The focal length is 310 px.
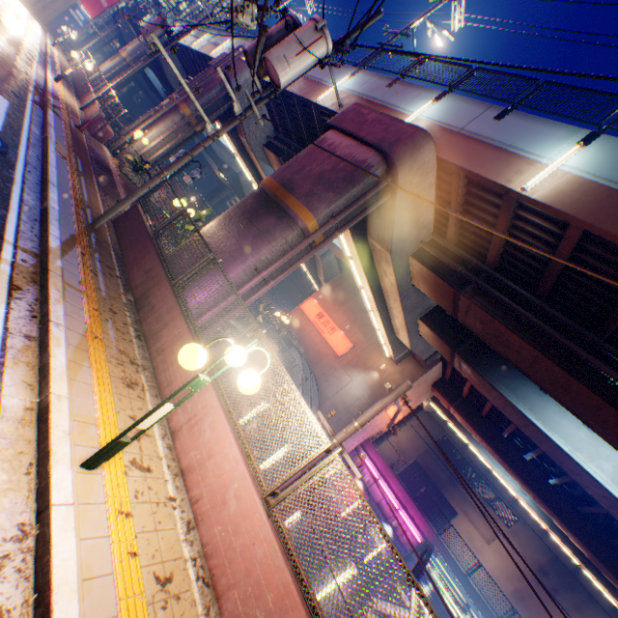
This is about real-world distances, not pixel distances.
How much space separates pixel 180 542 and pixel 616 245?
1013cm

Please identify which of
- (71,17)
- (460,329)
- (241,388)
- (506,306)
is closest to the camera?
(241,388)

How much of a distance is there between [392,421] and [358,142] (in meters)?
8.66

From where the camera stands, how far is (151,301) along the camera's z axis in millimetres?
7188

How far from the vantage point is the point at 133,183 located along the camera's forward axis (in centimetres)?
1623

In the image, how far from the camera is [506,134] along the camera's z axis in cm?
898

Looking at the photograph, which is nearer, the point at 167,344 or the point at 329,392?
the point at 167,344

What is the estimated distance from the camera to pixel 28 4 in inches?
1292

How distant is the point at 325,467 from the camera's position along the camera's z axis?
13.4 ft

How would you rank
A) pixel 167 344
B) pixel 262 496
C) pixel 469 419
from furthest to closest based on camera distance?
pixel 469 419, pixel 167 344, pixel 262 496

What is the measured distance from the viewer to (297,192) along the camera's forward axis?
991cm

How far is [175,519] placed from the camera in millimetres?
4137

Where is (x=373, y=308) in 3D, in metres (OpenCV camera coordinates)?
(3.58, -0.03, 17.20)

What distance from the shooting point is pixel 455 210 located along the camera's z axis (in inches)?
407

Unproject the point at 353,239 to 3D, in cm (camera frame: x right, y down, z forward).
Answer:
(177, -272, 1216)

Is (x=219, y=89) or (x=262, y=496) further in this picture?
(x=219, y=89)

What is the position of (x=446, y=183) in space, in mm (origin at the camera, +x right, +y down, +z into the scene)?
(4690, -4262, 10531)

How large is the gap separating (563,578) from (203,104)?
5312 centimetres

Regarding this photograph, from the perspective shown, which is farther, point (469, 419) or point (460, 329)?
point (469, 419)

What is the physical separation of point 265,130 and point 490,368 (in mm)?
19086

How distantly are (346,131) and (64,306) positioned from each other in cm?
964

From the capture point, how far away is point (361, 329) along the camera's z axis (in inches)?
1026

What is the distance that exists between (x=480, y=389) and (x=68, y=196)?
1821 cm
